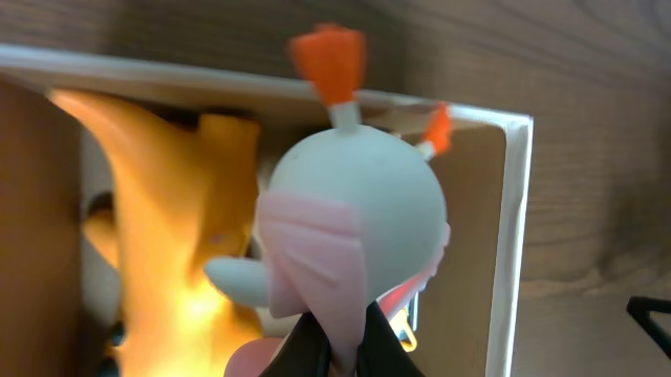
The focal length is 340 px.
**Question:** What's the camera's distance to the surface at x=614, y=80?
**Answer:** 31.0 cm.

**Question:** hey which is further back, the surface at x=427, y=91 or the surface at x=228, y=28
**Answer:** The surface at x=427, y=91.

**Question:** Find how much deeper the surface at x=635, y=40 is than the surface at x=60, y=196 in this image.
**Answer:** 16.6 cm.

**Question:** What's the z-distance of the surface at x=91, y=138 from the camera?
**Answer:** 17.2 cm.

